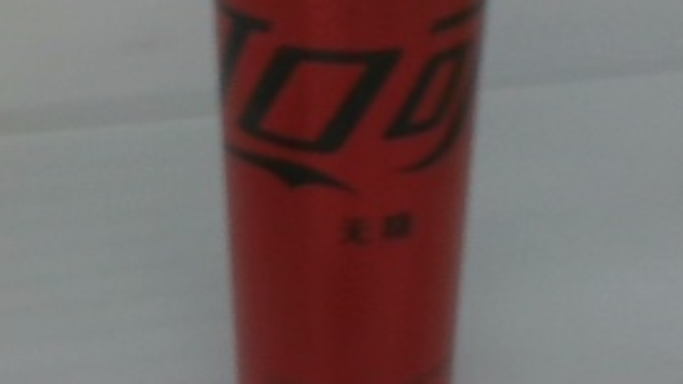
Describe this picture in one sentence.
A slightly blurry close-up shows a red cylindrical drink can with black Chinese lettering against a pale grey background.
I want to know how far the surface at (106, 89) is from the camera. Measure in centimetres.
48.3 cm
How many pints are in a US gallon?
Eight pints
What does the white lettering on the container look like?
The lettering on the container is black, not white.
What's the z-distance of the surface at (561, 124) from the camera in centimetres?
45.2 cm
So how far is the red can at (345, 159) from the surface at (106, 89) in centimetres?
27.9 cm
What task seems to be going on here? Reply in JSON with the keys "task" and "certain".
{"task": "possibly approaching or inspecting a drink container", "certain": false}
